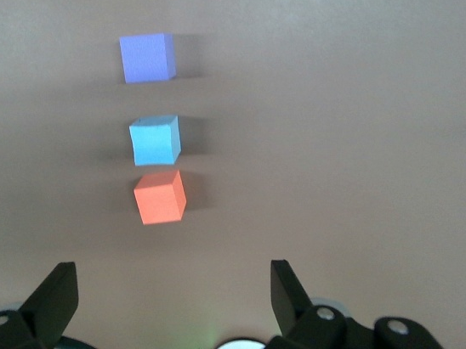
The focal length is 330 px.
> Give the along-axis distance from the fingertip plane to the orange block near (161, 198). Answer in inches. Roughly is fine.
approx. 13 inches
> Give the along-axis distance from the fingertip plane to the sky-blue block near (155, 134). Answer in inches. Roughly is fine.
approx. 12 inches
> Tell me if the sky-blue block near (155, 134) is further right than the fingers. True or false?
false
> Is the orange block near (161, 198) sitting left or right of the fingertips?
left
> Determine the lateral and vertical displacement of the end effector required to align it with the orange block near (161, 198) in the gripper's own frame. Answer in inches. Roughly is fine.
left by 2 inches; down by 2 inches
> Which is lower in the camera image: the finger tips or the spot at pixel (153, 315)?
the spot at pixel (153, 315)
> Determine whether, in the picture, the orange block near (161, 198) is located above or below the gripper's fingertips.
above
